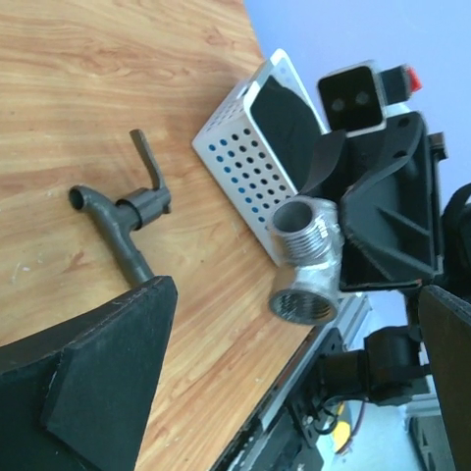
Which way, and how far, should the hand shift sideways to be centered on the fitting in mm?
right: 3 mm
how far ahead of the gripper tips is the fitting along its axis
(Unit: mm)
6 mm
